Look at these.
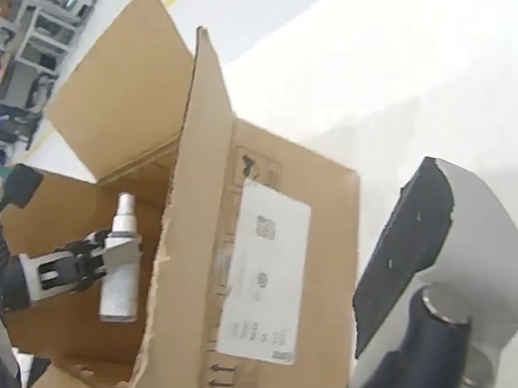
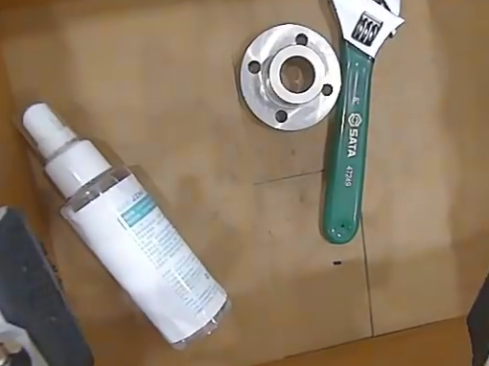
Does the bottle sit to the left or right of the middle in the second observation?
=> left
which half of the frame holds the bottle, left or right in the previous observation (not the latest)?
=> left
